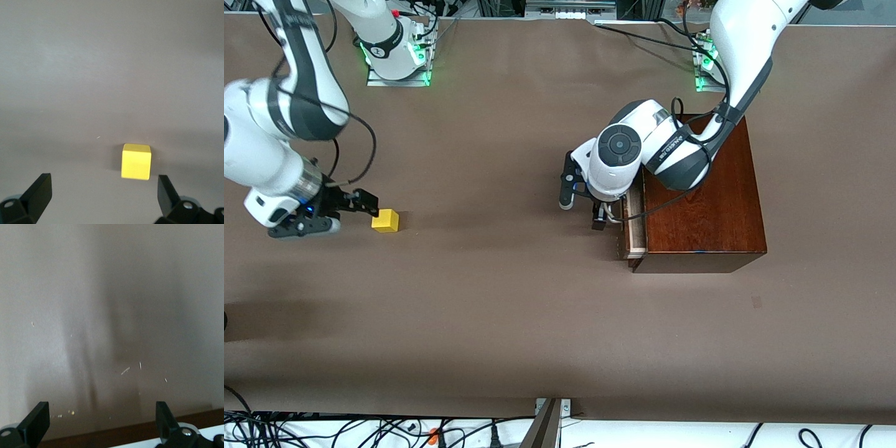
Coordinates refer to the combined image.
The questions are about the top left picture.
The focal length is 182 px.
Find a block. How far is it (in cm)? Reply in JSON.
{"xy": [136, 161], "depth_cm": 31.5}
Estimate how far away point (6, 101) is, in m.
0.381
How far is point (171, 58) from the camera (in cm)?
33.0
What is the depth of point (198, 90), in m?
0.332
